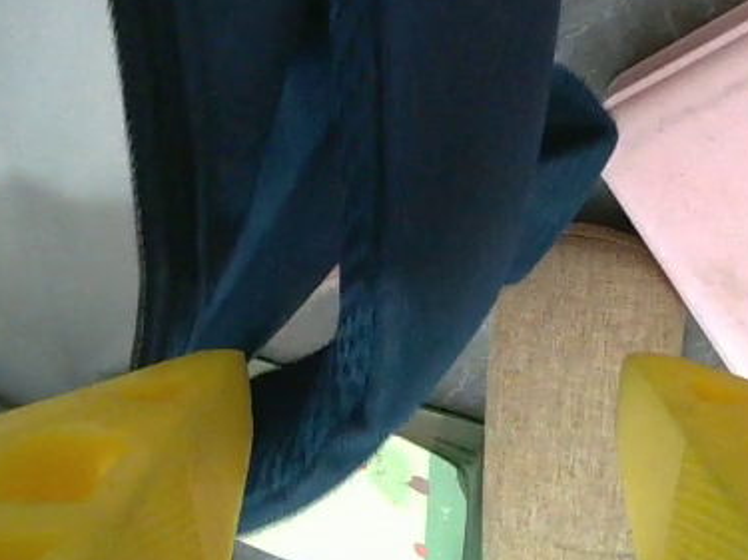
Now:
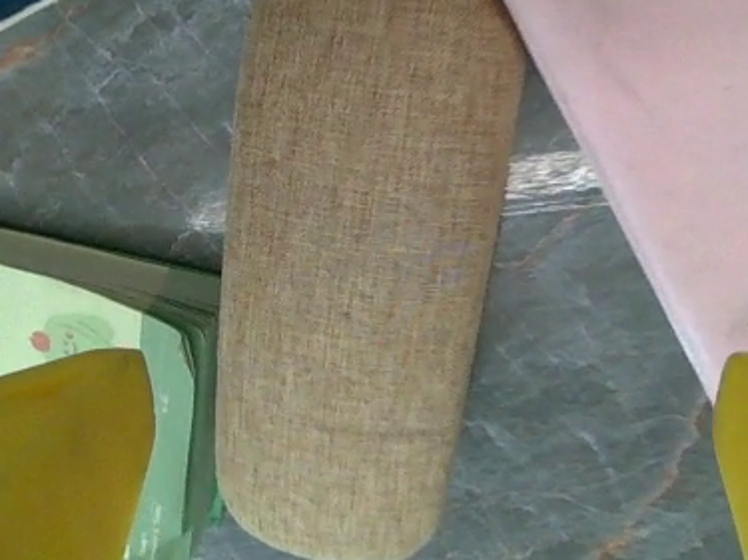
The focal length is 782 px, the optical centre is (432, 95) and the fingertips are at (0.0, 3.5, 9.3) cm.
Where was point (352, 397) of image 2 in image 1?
[577, 527]
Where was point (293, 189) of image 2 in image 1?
[531, 389]
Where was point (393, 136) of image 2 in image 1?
[597, 361]
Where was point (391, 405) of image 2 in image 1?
[605, 535]
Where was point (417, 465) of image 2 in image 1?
out of view
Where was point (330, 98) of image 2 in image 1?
[553, 335]
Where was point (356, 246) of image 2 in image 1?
[575, 429]
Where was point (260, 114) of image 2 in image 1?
[507, 340]
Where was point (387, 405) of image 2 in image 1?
[602, 534]
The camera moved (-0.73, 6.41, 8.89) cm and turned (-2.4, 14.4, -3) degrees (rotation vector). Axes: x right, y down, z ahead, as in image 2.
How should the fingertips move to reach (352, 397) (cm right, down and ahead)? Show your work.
Match in image 1: (577, 527)
Lens distortion: small
With the camera's turn undone = (577, 527) rotated by (2.4, -14.4, 3) degrees = (357, 482)
Parallax in y = 482 - 397 = 85 px
Pixels from centre = 482 - 95 = 387 px
Depth = (focal length * move down - pixels from centre * move ahead) / parallax = (782 * 6.41 - 387 * 8.89) / 85 = (5012.62 - 3440.43) / 85 = 1572.19 / 85 = 18.5 cm
Right of the camera = (x - centre x) * depth / focal length = (352 - 432) * 18.5 / 782 = -1.9 cm
Down from the camera = (y - centre y) * depth / focal length = (397 - 95) * 18.5 / 782 = 7.1 cm
Offset = (right, down, depth) - fingertips = (-1.9, 7.1, 18.5) - (0.0, 3.5, 9.3) = (-1.9, 3.6, 9.2) cm
Would closing now pinch that exact spot? no
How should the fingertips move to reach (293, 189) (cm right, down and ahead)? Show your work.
Match in image 1: (531, 389)
Lens distortion: small
With the camera's turn undone = (531, 389) rotated by (2.4, -14.4, 3) degrees = (319, 352)
Parallax in y = 352 - 189 = 163 px
Pixels from centre = 352 - 95 = 257 px
Depth = (focal length * move down - pixels from centre * move ahead) / parallax = (782 * 6.41 - 257 * 8.89) / 163 = (5012.62 - 2284.73) / 163 = 2727.89 / 163 = 16.7 cm
Right of the camera = (x - centre x) * depth / focal length = (293 - 432) * 16.7 / 782 = -3.0 cm
Down from the camera = (y - centre y) * depth / focal length = (189 - 95) * 16.7 / 782 = 2.0 cm
Offset = (right, down, depth) - fingertips = (-3.0, 2.0, 16.7) - (0.0, 3.5, 9.3) = (-3.0, -1.5, 7.4) cm
Would closing now pinch that exact spot? no
